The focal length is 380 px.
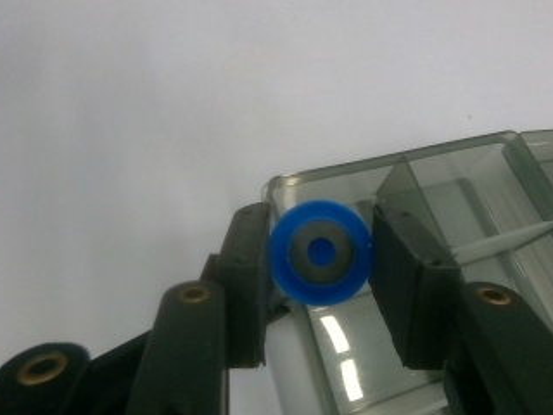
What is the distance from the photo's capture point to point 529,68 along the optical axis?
0.871ft

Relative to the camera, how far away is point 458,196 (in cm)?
20.9

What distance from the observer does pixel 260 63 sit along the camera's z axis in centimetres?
23.8

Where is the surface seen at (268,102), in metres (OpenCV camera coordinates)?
(-0.005, -0.063, 0.225)

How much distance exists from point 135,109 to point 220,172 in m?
0.06

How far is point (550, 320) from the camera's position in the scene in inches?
7.09

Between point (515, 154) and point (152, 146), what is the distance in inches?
7.36

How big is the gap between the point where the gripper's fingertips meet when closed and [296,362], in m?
0.08

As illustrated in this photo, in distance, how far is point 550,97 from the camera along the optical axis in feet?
0.84

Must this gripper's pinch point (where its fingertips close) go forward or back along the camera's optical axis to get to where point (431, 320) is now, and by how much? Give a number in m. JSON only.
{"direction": "back", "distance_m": 0.042}

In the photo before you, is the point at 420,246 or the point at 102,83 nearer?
the point at 420,246

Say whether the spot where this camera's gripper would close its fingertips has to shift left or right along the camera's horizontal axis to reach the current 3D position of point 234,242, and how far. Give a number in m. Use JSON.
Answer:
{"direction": "left", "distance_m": 0.021}

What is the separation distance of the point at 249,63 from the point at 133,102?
2.95 inches

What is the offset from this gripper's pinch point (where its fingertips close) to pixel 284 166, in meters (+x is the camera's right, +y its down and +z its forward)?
(-0.007, -0.029, 0.095)

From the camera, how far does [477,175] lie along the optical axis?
21.2cm

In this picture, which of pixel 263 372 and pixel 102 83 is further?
pixel 102 83

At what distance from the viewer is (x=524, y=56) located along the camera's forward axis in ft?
0.89

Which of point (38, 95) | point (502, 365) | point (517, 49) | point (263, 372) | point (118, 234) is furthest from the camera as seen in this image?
point (517, 49)

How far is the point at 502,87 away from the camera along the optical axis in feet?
0.83

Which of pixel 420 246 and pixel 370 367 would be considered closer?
pixel 420 246

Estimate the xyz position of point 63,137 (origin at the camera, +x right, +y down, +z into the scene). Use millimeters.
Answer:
(-112, -37, 199)

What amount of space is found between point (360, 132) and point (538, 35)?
18.5cm

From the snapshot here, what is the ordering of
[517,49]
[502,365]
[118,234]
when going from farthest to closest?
[517,49] > [118,234] > [502,365]

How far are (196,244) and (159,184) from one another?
0.04 meters

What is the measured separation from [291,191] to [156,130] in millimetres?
93

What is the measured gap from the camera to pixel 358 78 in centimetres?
24.3

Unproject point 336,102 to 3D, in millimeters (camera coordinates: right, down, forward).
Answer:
(37, -65, 231)
